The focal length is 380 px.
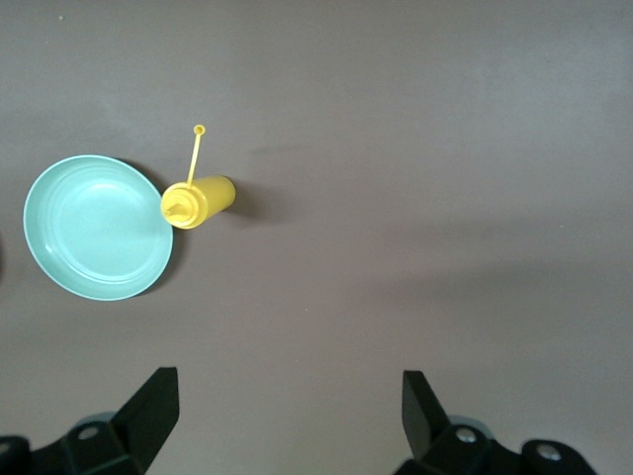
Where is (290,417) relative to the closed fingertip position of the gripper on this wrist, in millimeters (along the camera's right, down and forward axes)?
(-34, 220, 436)

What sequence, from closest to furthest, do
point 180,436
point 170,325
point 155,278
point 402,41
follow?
point 402,41, point 155,278, point 170,325, point 180,436

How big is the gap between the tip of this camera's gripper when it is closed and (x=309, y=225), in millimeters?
378

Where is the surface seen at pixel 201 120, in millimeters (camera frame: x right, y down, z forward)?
(-155, -157, 503)

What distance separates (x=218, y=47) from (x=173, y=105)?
0.307ft

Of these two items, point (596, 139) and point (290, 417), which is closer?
point (596, 139)

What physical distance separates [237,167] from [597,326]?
1.890 ft

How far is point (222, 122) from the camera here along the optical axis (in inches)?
19.84

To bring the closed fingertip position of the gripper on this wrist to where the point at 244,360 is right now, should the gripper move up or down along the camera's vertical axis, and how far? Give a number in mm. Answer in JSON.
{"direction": "down", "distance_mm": 124}

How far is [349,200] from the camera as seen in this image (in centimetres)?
52.7

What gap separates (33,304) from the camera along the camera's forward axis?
558 mm

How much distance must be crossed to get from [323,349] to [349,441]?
16.7 centimetres

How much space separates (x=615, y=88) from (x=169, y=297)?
2.201ft

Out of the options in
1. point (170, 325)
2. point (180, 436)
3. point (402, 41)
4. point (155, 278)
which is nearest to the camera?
point (402, 41)

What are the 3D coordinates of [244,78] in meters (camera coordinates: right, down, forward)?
(-0.096, -0.207, 0.492)

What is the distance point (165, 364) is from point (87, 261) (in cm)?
18.9

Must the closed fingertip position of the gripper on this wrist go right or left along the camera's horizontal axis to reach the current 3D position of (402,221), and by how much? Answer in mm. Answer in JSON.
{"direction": "right", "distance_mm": 126}

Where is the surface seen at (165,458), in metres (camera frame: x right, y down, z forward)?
(-0.249, 0.357, 0.616)

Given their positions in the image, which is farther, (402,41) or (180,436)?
(180,436)

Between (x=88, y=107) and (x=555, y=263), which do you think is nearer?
(x=88, y=107)

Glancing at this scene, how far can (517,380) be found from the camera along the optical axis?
1.925 ft

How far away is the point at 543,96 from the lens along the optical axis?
49.8 centimetres

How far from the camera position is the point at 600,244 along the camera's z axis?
542 mm

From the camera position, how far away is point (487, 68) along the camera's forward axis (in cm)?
49.1

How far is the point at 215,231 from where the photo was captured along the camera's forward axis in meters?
0.535

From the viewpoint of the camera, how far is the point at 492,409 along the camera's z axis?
597 mm

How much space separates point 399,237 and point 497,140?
0.183 m
